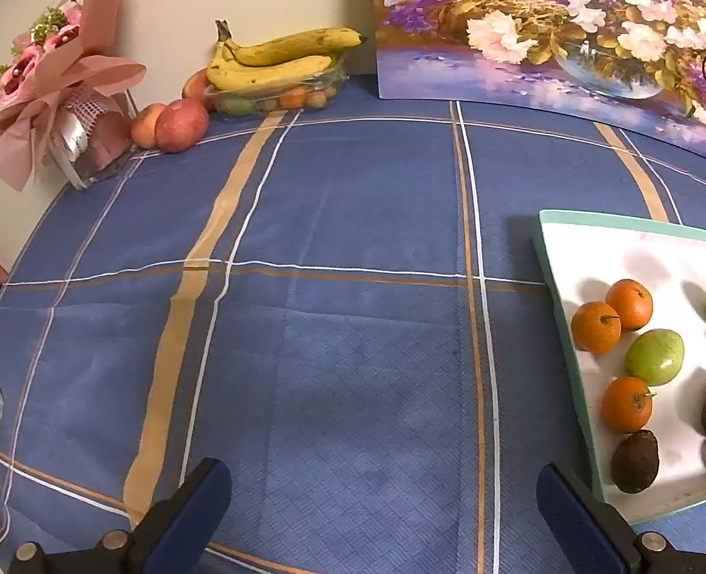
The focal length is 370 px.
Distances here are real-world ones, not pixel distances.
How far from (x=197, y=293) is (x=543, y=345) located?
26.5 cm

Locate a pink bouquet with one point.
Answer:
[49, 92]

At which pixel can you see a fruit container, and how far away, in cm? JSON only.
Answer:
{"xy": [271, 101], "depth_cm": 44.5}

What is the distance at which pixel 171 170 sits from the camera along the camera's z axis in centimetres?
41.2

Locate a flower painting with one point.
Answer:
(560,20)

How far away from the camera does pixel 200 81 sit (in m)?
0.444

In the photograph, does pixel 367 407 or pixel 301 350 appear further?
pixel 301 350

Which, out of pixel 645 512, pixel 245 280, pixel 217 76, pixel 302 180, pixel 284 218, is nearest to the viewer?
pixel 645 512

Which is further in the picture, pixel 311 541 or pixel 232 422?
pixel 232 422

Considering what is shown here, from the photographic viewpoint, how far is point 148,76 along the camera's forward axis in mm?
480

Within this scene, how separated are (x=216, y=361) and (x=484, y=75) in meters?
0.439

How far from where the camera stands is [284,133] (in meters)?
0.409

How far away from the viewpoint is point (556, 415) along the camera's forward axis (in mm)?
194

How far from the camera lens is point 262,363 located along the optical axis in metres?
0.240

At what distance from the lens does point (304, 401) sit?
0.726 feet

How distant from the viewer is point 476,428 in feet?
0.648

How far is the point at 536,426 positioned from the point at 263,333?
0.632ft

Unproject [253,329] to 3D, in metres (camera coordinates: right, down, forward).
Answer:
(-0.072, 0.029, 0.257)

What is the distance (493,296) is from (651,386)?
0.130 metres

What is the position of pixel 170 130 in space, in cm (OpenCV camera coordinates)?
(-23.4, -21.1, 40.7)
